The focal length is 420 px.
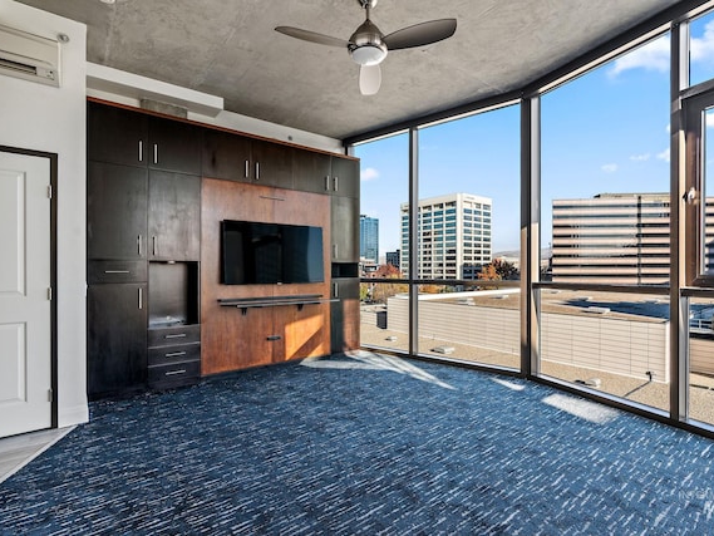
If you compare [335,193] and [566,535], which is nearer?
[566,535]

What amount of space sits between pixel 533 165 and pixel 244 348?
150 inches

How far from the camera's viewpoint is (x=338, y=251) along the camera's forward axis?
569 cm

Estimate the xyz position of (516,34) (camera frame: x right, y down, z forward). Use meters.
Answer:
(1.34, -1.96, 3.46)

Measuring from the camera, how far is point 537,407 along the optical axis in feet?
11.8

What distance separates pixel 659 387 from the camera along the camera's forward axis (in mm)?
3422

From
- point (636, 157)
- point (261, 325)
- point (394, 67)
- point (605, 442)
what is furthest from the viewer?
point (261, 325)

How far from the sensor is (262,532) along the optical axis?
192 cm

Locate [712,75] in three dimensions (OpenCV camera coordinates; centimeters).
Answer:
(256, -138, 292)

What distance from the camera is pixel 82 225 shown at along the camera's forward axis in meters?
3.37

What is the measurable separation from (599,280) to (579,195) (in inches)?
33.9

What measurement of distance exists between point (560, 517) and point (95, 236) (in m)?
4.07

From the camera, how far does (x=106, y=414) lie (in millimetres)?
3494

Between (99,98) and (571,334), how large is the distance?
5.24 meters

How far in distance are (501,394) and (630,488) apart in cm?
170

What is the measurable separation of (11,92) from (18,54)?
269mm

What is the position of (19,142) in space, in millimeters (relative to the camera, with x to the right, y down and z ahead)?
(-2473, -921, 3112)

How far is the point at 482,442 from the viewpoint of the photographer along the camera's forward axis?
2.86 metres

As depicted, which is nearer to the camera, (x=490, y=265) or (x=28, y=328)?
(x=28, y=328)

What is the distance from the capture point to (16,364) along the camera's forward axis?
313 cm

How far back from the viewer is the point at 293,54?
3.88 m

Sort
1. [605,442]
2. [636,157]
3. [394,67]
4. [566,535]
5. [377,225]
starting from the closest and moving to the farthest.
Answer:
[566,535] → [605,442] → [636,157] → [394,67] → [377,225]

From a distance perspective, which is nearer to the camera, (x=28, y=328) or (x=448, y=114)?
(x=28, y=328)
